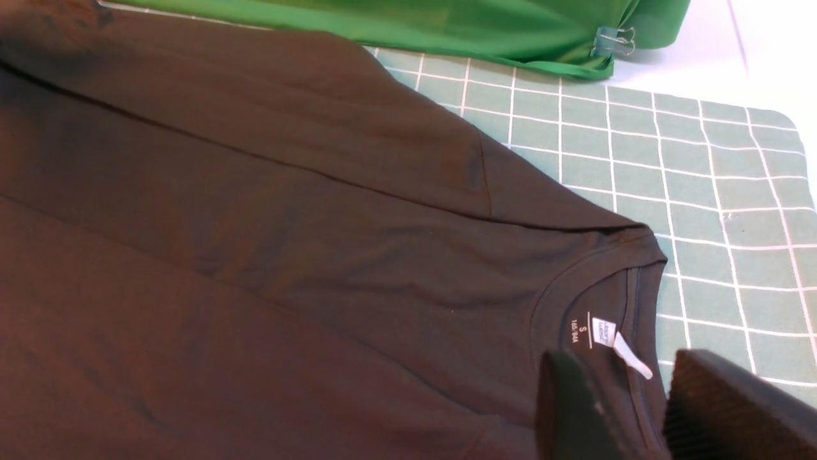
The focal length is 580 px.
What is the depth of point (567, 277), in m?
0.46
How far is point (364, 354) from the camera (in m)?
0.41
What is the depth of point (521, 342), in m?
0.43
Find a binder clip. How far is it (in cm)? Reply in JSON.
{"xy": [614, 42], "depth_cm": 58.9}
